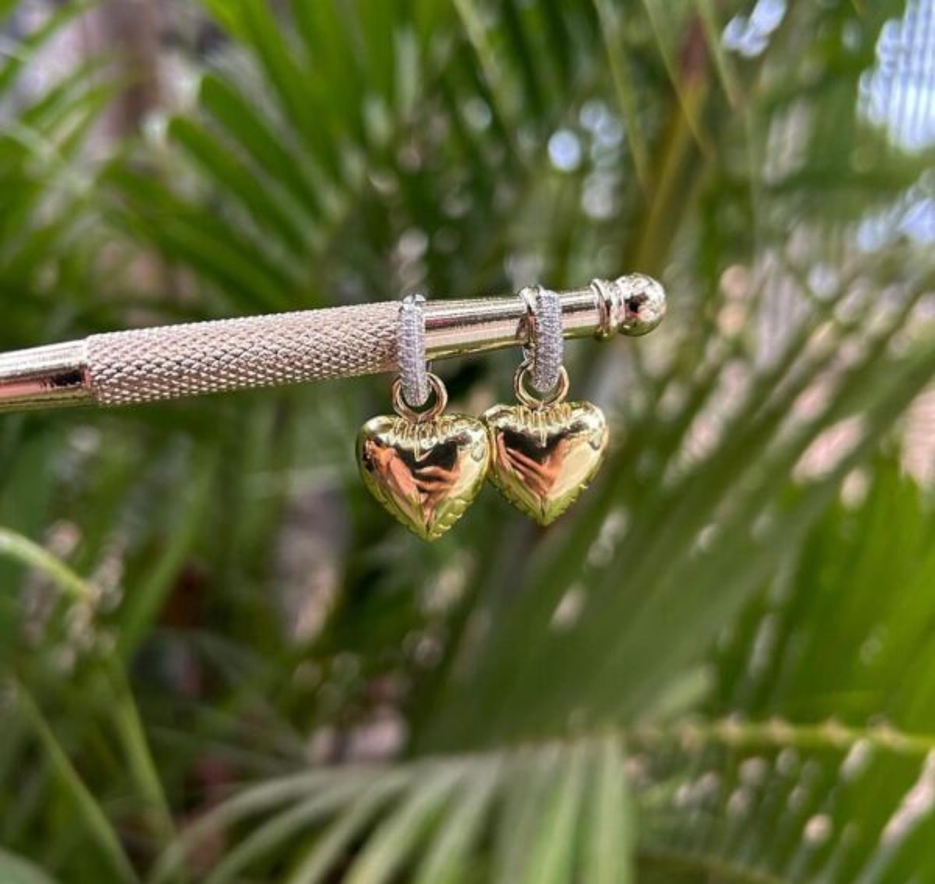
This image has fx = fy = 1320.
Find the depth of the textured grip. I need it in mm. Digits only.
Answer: 138
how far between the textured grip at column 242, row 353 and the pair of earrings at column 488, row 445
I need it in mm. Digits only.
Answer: 31
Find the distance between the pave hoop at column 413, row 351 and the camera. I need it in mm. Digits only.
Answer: 142
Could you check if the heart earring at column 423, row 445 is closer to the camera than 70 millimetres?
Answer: No.
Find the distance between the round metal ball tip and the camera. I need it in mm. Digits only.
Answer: 147
